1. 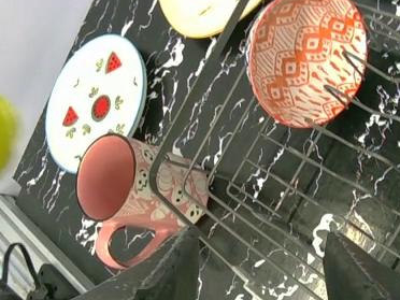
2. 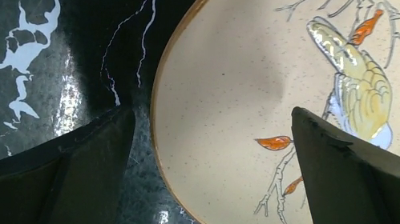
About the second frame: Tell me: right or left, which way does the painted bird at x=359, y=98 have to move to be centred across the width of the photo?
left
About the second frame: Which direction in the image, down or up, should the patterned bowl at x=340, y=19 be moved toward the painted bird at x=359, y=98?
down
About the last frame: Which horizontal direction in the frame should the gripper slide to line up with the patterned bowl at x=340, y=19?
right
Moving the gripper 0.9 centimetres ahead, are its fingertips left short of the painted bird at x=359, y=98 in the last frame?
yes
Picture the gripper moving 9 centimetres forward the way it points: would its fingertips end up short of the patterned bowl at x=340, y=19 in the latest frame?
no
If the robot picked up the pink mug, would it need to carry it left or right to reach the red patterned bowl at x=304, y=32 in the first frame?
right
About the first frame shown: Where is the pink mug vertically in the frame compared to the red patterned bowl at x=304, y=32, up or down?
down
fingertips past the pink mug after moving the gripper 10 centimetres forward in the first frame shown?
no
